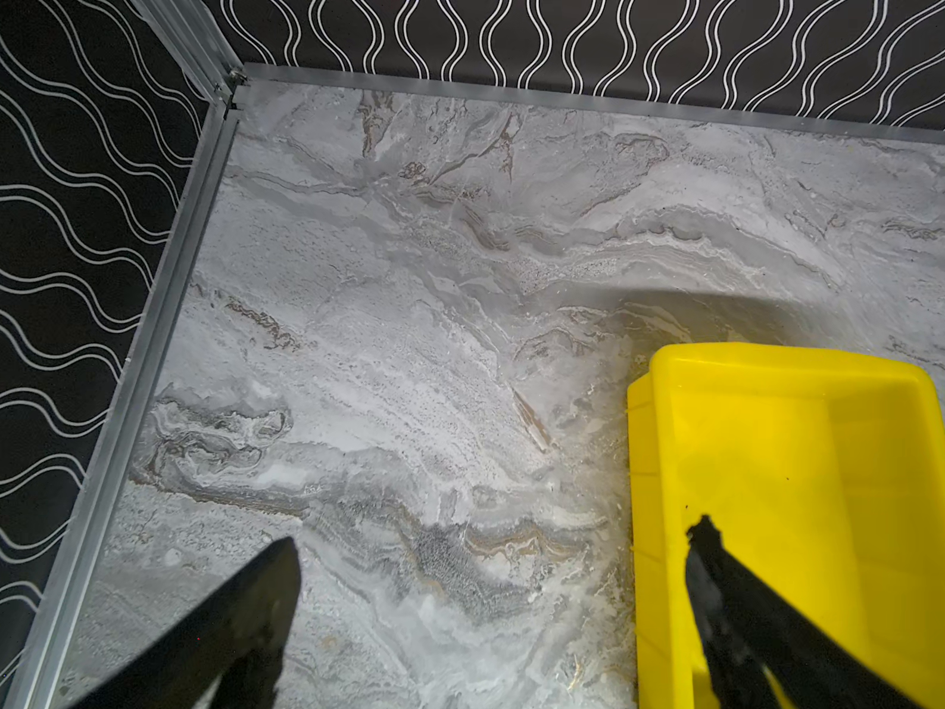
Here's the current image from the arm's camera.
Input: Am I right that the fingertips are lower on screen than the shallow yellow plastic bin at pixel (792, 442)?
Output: yes
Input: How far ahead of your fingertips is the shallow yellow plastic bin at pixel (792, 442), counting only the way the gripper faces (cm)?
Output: around 18.3 centimetres
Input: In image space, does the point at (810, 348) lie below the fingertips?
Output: no
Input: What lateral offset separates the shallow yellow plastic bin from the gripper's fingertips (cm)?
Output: right by 23.0 centimetres
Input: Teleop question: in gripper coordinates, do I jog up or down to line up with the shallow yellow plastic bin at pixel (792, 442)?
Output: down
